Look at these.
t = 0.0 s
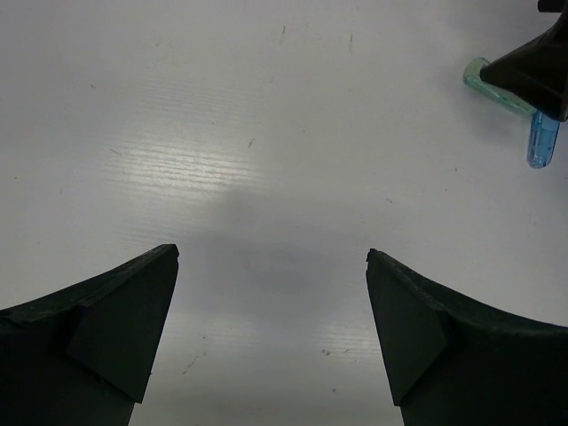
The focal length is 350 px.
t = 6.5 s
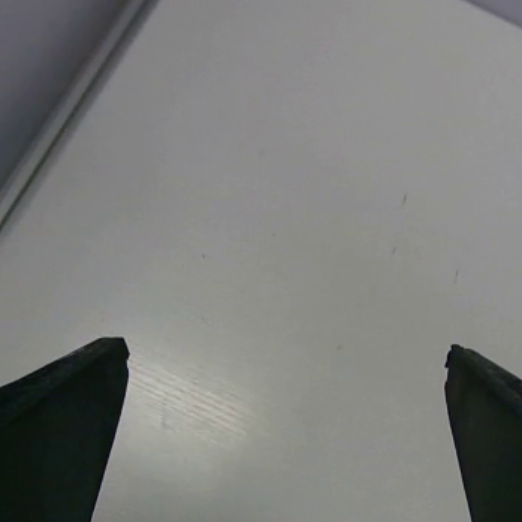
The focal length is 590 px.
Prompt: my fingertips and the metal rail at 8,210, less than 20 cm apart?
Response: No.

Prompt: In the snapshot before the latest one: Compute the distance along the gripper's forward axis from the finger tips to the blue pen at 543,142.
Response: Around 20.0 cm.

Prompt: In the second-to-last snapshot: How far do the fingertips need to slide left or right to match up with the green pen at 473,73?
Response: 18.7 cm to the right.

